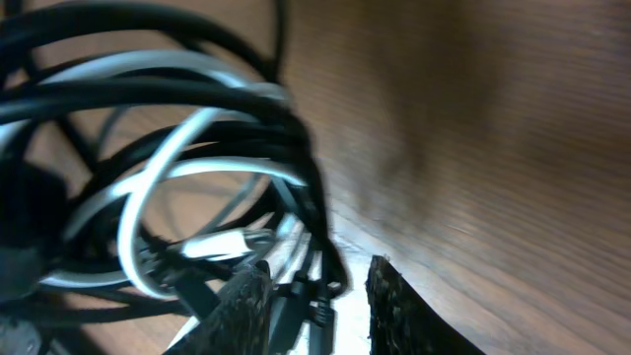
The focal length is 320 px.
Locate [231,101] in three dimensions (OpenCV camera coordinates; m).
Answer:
(-0.022, -0.021, 0.088)

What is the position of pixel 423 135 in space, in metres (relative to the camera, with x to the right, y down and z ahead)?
(0.067, -0.025, 0.194)

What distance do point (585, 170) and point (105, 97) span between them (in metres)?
0.208

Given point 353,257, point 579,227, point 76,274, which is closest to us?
point 76,274

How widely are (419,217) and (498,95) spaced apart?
0.082m

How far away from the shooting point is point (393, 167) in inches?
7.89

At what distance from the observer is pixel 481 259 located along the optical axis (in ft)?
0.586

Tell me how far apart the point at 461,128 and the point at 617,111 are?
0.071 metres

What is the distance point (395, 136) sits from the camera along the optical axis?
201mm

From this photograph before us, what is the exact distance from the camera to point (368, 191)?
20.6cm

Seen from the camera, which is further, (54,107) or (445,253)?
(445,253)

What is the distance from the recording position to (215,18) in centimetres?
26.1

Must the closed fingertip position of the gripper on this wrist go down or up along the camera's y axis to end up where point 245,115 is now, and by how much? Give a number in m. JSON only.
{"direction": "up", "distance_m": 0.053}

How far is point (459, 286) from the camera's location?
0.182 m

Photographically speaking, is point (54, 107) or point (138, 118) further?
point (138, 118)

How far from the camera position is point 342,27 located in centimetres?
21.8

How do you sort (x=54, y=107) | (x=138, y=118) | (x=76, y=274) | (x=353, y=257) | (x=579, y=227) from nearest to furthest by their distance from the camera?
(x=54, y=107) < (x=76, y=274) < (x=579, y=227) < (x=353, y=257) < (x=138, y=118)

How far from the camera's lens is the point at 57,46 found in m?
0.347

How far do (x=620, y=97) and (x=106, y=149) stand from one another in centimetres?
38.4

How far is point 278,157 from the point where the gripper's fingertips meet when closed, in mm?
43

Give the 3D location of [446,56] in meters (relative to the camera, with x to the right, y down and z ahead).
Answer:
(0.080, -0.072, 0.191)

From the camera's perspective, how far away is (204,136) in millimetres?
94

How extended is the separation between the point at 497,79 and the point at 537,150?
0.148ft

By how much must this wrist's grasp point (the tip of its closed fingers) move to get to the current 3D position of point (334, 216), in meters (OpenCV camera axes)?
(0.015, -0.008, 0.119)

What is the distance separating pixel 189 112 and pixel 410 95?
0.585 feet

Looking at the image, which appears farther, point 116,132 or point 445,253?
point 116,132

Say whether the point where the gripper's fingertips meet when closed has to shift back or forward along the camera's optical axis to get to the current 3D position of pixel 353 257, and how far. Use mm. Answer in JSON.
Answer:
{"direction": "forward", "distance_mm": 113}
